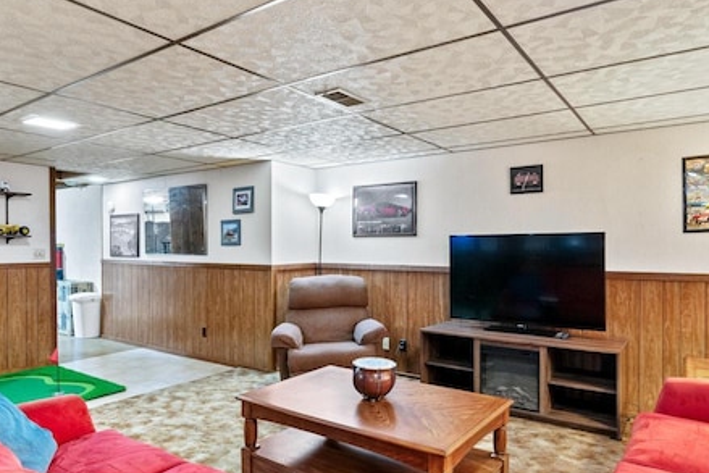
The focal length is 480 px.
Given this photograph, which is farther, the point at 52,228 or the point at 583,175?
the point at 52,228

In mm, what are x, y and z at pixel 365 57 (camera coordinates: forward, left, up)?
(2211, -61, 814)

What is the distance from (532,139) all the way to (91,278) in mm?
6279

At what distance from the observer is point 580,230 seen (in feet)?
12.3

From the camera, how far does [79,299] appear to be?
22.1 feet

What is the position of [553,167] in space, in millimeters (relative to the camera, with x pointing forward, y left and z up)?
(3868, -1662, 576)

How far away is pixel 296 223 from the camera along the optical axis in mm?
5258

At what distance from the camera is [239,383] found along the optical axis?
461cm

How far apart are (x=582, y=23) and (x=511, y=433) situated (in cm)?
264

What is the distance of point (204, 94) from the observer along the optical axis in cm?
282

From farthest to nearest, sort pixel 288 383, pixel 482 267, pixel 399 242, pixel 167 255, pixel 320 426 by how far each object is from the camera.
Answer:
pixel 167 255 > pixel 399 242 > pixel 482 267 > pixel 288 383 > pixel 320 426

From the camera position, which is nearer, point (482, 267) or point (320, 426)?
point (320, 426)

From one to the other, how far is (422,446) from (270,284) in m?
3.28

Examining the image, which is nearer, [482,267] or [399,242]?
[482,267]

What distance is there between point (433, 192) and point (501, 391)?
1.91 metres

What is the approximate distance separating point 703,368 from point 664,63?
1942mm

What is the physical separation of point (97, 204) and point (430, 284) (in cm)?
505

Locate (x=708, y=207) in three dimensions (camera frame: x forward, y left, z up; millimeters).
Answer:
(3182, -2512, 206)

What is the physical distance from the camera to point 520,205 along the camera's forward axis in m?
4.04

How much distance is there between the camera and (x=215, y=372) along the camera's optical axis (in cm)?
505

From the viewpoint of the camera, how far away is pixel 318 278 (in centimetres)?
468

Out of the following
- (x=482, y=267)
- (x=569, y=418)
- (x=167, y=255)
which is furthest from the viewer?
(x=167, y=255)

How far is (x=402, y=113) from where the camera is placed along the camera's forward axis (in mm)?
3148
